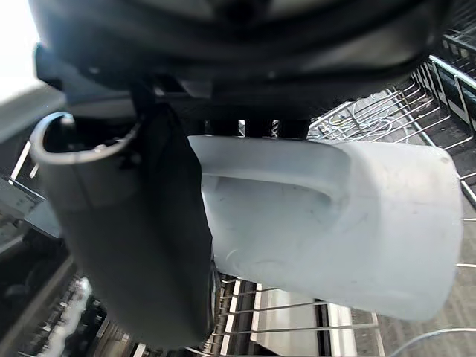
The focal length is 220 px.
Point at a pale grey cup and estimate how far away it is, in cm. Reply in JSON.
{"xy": [326, 224], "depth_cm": 8.5}
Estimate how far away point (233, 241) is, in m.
0.09
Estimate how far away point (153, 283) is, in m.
0.06
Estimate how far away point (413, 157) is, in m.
0.09
